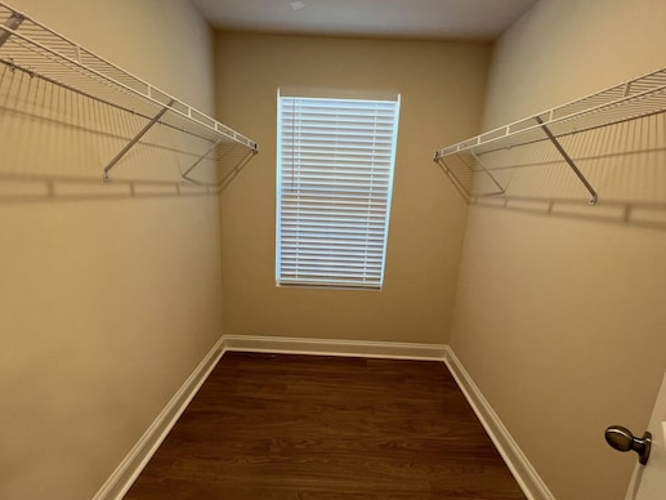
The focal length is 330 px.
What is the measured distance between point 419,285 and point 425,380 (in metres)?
0.75

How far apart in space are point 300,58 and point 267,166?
0.77m

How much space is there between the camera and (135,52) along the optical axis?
1.51 m

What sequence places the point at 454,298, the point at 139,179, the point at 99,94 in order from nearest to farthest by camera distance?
the point at 99,94 < the point at 139,179 < the point at 454,298

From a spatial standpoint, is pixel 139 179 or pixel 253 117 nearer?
pixel 139 179

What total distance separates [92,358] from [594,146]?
2125mm

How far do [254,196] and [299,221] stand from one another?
15.6 inches

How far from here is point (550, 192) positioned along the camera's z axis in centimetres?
156

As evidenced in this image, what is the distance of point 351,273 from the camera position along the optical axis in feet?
9.08

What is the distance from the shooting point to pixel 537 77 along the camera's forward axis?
176cm

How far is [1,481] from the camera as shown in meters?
0.94

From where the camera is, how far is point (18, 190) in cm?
99

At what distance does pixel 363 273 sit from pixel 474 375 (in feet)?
3.65

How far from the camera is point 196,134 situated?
2100 mm

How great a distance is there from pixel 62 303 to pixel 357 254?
1969 mm

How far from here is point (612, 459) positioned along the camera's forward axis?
1105 mm

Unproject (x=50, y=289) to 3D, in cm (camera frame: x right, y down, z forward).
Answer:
(-92, 13, 109)

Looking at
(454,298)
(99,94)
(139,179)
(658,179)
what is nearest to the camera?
(658,179)

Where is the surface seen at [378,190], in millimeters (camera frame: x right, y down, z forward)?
(358, -460, 2645)

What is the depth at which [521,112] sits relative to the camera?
191cm

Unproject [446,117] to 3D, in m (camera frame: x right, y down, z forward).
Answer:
(0.83, -0.95, 2.48)

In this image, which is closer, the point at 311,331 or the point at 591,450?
the point at 591,450
